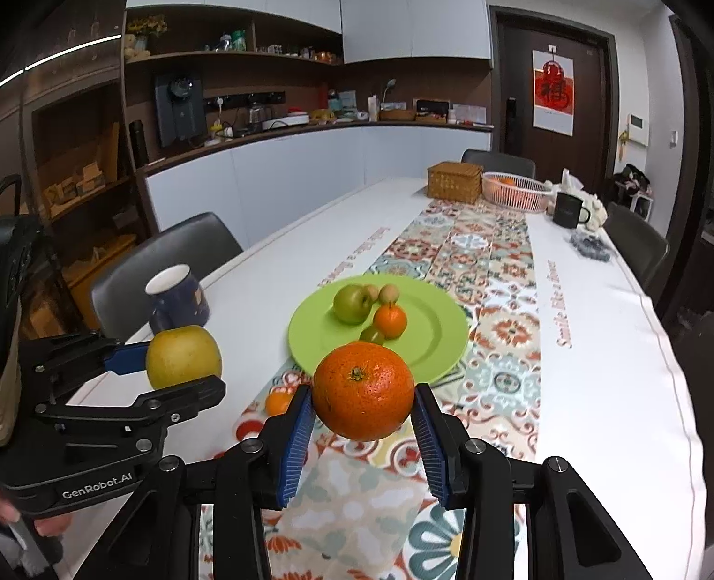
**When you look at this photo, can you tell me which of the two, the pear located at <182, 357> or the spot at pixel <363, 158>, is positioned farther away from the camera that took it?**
spot at pixel <363, 158>

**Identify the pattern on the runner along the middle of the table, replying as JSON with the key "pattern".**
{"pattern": "multicoloured floral tiles"}

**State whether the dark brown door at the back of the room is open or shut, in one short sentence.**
The dark brown door is shut.

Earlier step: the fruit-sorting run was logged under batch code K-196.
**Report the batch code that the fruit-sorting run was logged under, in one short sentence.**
The batch code was K-196.

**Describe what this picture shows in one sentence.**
Two black grippers hold an orange and a yellow fruit over a long dining table, with a green plate of fruit behind them and cabinets and a door in the background.

